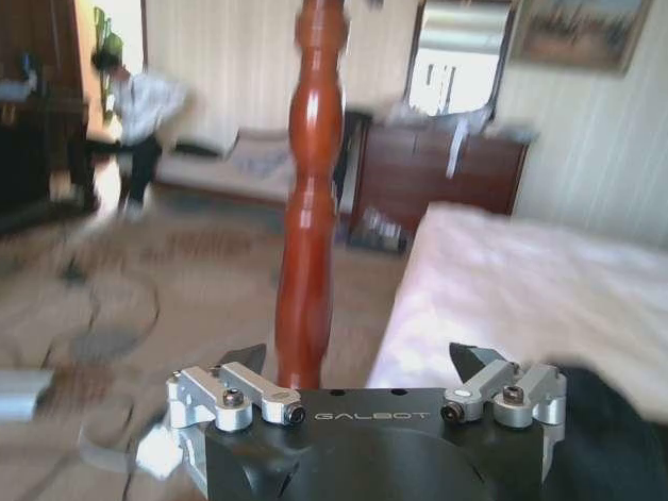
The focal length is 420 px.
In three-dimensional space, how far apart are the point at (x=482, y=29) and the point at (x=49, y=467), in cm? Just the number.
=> 353.4
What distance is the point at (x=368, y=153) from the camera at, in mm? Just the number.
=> 3169
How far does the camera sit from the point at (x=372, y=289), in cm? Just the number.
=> 243.0
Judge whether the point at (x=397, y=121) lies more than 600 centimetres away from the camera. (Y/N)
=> N
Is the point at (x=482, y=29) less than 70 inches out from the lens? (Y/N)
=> N
